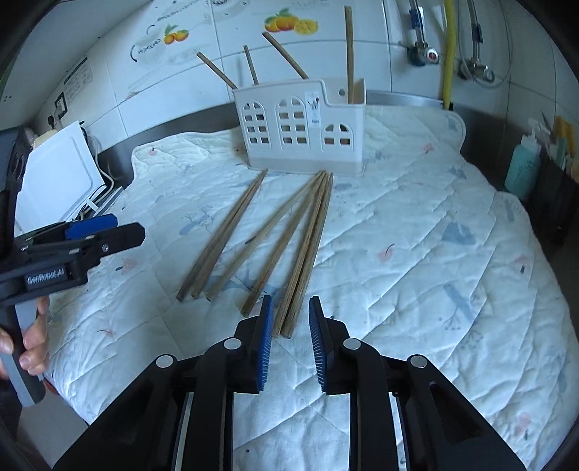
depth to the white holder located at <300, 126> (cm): 27.6
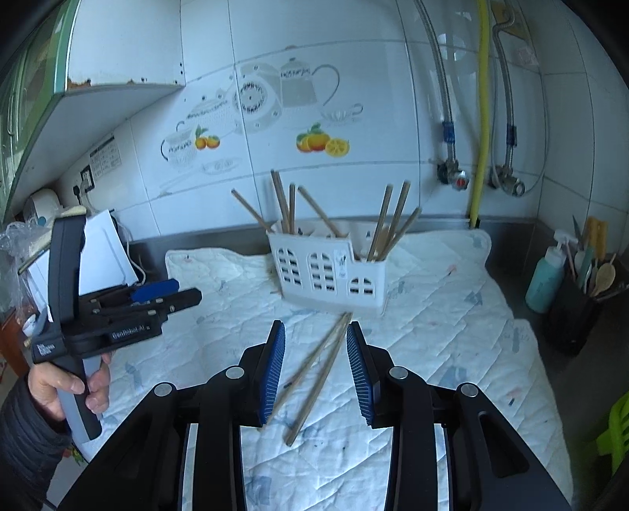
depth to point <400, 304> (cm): 40.4
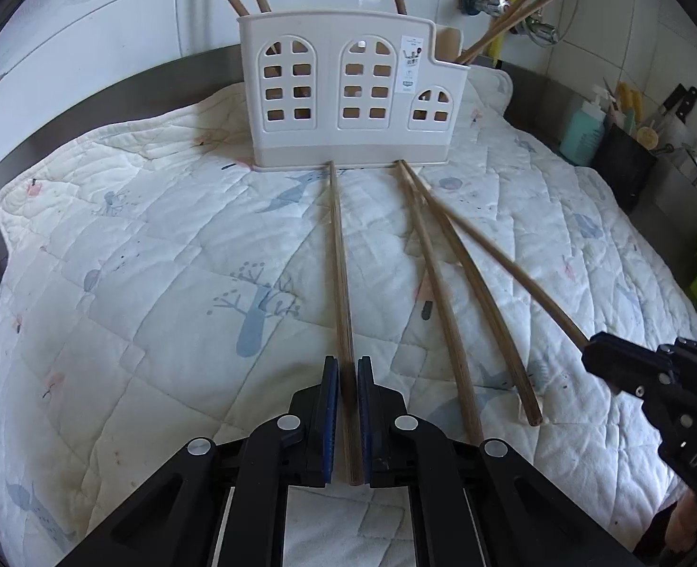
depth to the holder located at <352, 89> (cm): 19.2
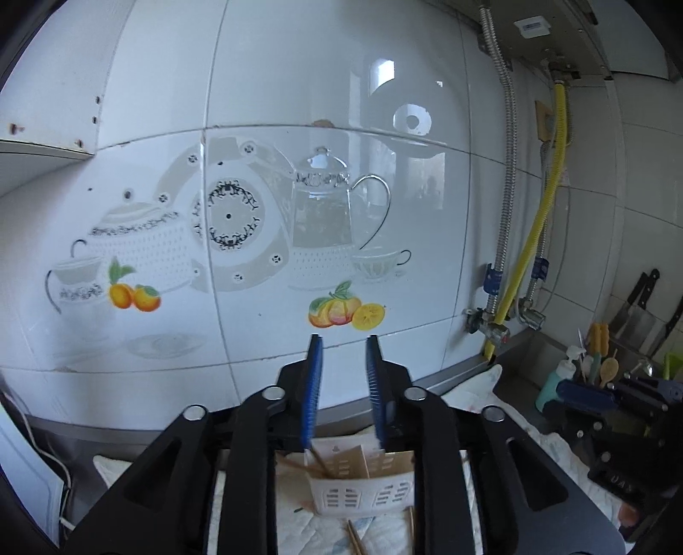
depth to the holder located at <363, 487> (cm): 21.5
